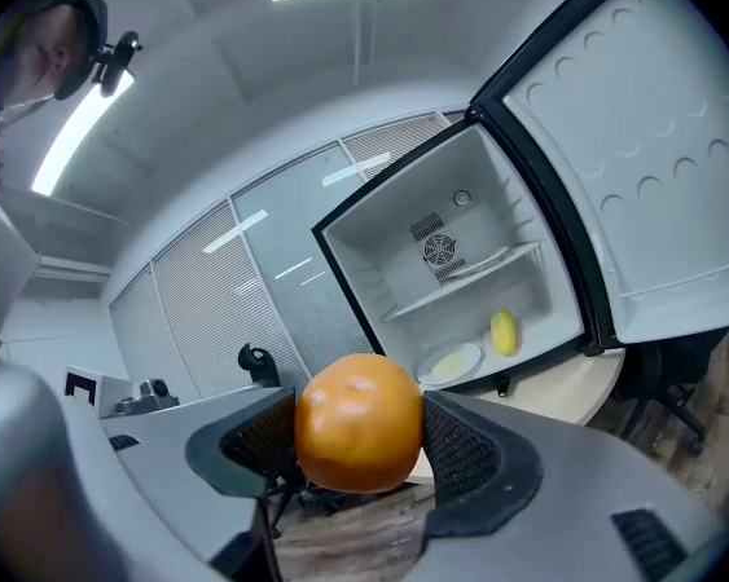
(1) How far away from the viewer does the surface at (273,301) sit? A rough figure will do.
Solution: approximately 1.4 metres
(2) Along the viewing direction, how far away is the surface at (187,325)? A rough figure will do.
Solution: approximately 1.3 metres
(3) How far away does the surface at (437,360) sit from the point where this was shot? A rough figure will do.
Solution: approximately 0.4 metres
